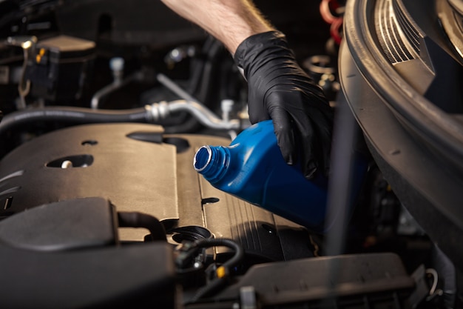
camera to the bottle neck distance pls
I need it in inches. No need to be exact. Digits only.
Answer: 38
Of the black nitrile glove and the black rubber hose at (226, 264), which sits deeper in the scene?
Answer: black nitrile glove
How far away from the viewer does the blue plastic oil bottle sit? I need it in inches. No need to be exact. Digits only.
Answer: 38
